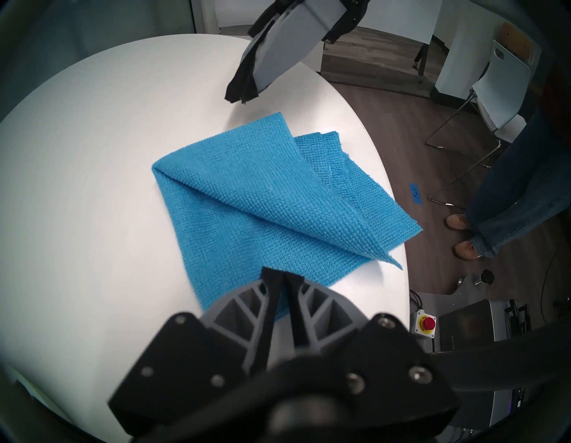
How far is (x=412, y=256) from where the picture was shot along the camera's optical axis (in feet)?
3.046

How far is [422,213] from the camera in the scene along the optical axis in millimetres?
1063

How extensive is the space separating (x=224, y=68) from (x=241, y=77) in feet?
0.605

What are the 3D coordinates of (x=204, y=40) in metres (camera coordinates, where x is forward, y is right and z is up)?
(0.360, -0.152, 0.343)

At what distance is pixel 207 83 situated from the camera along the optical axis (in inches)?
9.94

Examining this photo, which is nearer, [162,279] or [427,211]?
[162,279]

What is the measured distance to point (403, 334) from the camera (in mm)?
66

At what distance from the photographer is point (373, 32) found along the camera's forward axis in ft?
9.199

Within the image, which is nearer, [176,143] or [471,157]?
[176,143]

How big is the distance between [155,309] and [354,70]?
8.167 feet

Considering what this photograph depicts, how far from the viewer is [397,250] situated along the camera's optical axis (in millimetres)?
134

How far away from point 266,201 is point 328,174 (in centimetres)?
6.0

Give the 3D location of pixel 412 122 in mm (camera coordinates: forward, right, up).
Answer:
(1516, 966, 731)

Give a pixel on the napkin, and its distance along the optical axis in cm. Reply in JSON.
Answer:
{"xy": [262, 204], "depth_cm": 12.8}

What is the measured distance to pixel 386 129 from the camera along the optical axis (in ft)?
4.734

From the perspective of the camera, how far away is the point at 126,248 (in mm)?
131

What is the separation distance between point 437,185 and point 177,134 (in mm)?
1406

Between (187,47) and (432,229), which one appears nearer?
(187,47)
